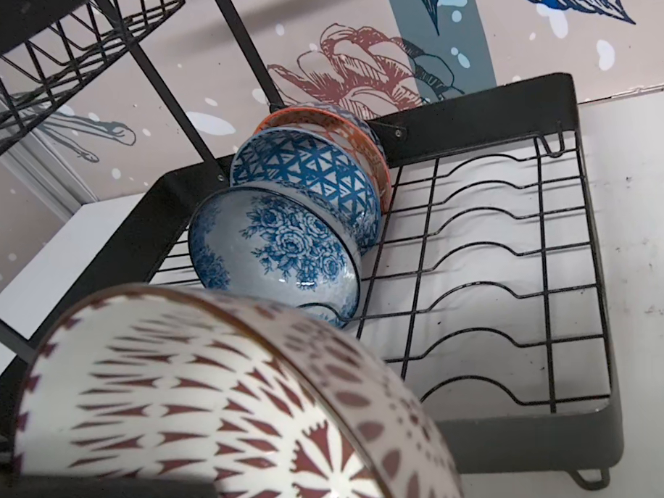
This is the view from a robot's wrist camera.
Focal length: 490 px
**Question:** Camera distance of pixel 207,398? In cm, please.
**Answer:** 13.5cm

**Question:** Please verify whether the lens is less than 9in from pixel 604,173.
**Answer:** No

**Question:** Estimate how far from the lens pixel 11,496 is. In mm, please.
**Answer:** 122mm

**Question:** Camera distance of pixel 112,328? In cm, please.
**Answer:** 11.5cm

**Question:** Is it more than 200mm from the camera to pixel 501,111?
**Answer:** Yes

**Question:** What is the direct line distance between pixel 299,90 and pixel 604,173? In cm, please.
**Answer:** 37.0cm

